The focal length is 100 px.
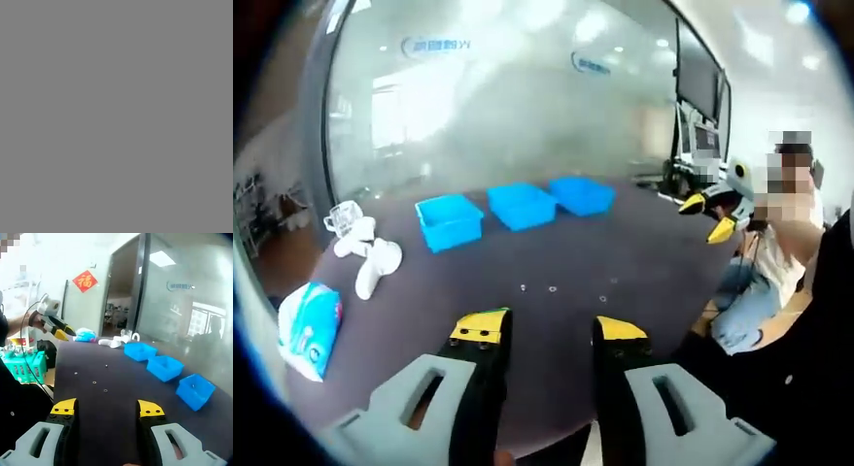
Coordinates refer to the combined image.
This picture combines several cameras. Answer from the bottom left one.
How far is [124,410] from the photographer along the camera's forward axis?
0.690ft

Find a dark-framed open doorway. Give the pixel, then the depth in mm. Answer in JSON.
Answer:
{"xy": [119, 306], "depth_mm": 1451}

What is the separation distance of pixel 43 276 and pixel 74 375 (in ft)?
6.449

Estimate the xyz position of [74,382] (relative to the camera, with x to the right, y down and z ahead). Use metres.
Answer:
(-0.122, 0.094, 0.268)

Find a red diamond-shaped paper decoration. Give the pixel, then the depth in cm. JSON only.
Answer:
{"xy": [85, 281], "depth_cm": 143.4}

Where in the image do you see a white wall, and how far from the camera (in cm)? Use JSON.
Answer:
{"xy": [94, 306], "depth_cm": 166.9}

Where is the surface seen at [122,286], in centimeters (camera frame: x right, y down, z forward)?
(10.0, -89.8, 127.4)

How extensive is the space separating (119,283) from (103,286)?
0.398 m

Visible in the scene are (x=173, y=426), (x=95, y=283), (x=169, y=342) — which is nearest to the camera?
(x=173, y=426)

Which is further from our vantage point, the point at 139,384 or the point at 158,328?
the point at 158,328

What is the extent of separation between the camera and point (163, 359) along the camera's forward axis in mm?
473

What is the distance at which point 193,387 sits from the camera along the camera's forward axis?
0.324m

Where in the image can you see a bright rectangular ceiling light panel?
(162, 258)

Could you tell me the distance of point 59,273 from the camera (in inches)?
47.46

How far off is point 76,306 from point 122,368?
5.184 feet

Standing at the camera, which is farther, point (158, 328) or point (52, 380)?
point (52, 380)

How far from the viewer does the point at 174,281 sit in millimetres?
564

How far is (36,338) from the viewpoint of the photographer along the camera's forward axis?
4.835ft

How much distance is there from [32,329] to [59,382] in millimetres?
1766

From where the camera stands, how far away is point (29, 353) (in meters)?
1.103

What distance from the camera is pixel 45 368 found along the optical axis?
1.267 m
